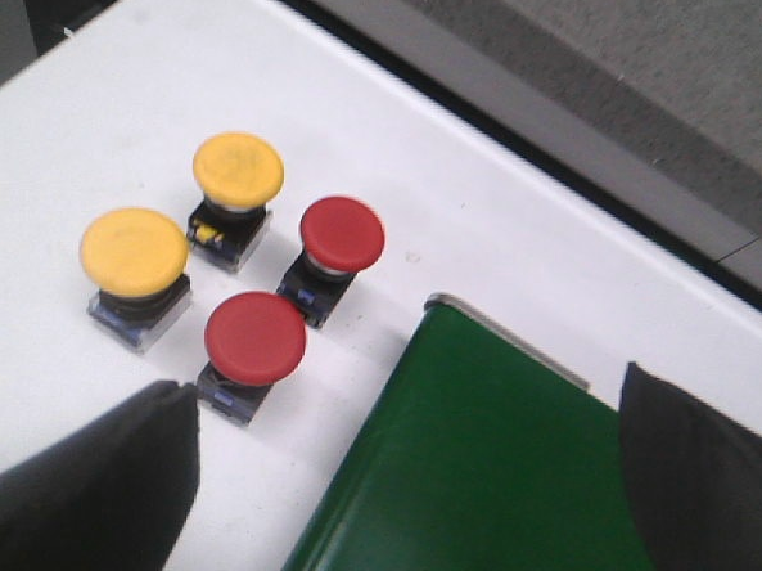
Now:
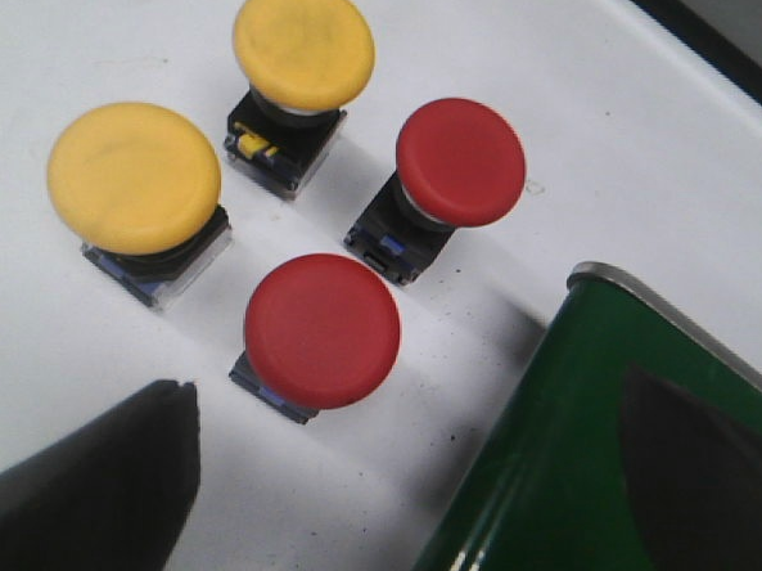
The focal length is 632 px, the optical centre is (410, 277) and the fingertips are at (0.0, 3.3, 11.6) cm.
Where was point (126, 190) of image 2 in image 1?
[130, 258]
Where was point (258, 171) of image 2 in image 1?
[210, 254]
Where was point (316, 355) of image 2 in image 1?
[252, 350]
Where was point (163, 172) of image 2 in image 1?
[153, 246]
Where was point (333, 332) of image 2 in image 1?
[263, 336]
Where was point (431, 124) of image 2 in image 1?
[320, 211]
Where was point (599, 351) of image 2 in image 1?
[440, 348]
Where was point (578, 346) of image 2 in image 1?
[427, 346]
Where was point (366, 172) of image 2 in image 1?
[288, 253]
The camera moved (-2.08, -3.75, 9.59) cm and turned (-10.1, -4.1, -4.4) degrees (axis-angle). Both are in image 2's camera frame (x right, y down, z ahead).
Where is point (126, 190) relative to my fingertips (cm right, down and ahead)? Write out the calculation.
Match in image 1: (130, 258)
Lens distortion: small
With the camera's turn undone = (130, 258) rotated by (10.1, 4.1, 4.4) degrees = (183, 127)
Shift in y = 127 - 190 = -63 px
Pixels from centre = 127 - 277 = -150 px
Depth = (focal length * move down - pixels from centre * move ahead) / shift = (632 * (-3.75) - (-150) * 9.59) / (-63) = (-2370 - (-1438.5)) / (-63) = -931.5 / (-63) = 14.8 cm
Right of the camera = (x - centre x) * depth / focal length = (126 - 410) * 14.8 / 632 = -6.7 cm
Down from the camera = (y - centre y) * depth / focal length = (190 - 277) * 14.8 / 632 = -2.0 cm
Offset = (right, down, depth) - fingertips = (-6.7, -2.0, 14.8) - (0.0, 3.3, 11.6) = (-6.7, -5.3, 3.2) cm
Between the fingers? no
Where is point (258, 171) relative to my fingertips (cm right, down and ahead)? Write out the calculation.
Match in image 1: (210, 254)
Lens distortion: small
With the camera's turn undone = (210, 254) rotated by (10.1, 4.1, 4.4) degrees = (261, 128)
Shift in y = 128 - 171 = -43 px
Pixels from centre = 128 - 277 = -149 px
Depth = (focal length * move down - pixels from centre * move ahead) / shift = (632 * (-3.75) - (-149) * 9.59) / (-43) = (-2370 - (-1428.91)) / (-43) = -941.09 / (-43) = 21.9 cm
Right of the camera = (x - centre x) * depth / focal length = (258 - 410) * 21.9 / 632 = -5.3 cm
Down from the camera = (y - centre y) * depth / focal length = (171 - 277) * 21.9 / 632 = -3.7 cm
Offset = (right, down, depth) - fingertips = (-5.3, -3.7, 21.9) - (0.0, 3.3, 11.6) = (-5.3, -7.0, 10.3) cm
Between the fingers? no
